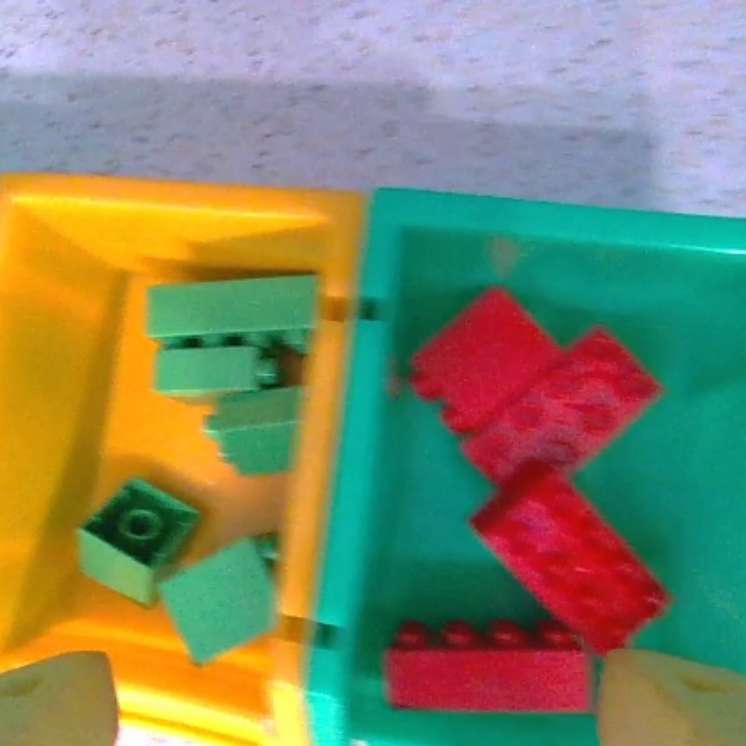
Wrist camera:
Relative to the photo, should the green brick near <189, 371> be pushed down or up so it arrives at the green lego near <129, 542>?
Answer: down
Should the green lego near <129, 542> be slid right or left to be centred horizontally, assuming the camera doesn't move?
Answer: right
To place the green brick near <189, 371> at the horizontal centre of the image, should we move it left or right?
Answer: right
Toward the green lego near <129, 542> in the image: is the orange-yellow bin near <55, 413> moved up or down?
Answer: down
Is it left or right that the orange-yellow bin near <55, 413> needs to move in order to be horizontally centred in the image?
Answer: right
